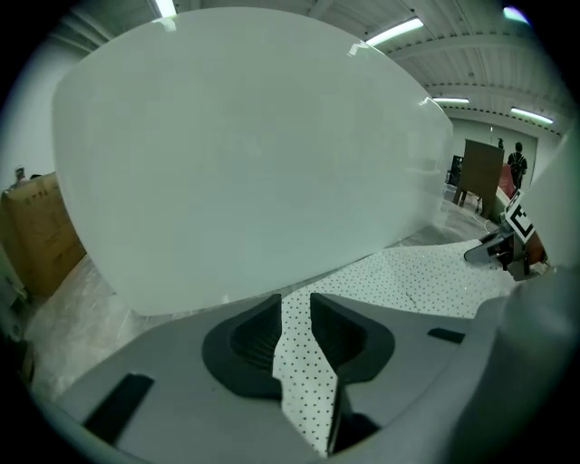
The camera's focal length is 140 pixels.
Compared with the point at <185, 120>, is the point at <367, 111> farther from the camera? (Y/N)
Y.
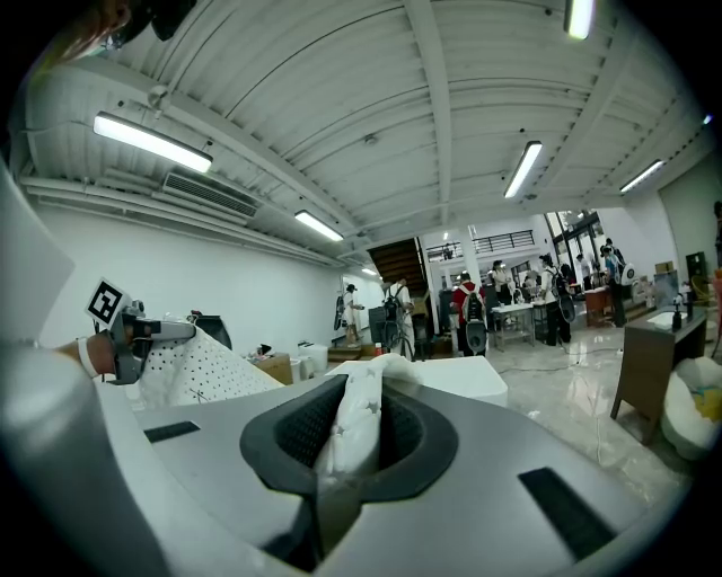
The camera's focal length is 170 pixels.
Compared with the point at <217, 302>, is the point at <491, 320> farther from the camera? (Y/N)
Y.
